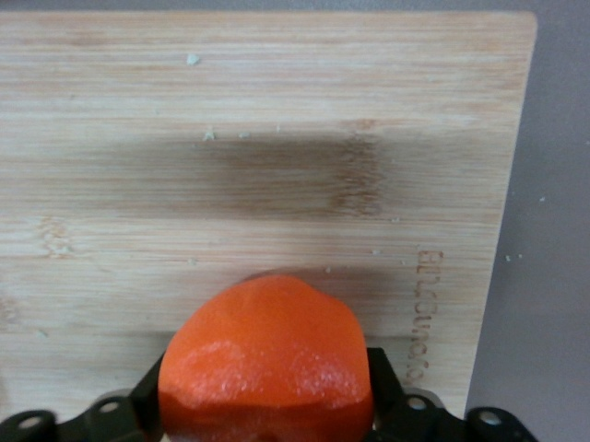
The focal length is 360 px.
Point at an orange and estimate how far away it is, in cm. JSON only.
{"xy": [267, 364], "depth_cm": 10.3}
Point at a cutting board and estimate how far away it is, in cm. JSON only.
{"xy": [189, 154], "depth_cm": 13.2}
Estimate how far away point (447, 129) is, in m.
0.13
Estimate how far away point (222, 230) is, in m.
0.14
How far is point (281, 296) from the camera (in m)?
0.12
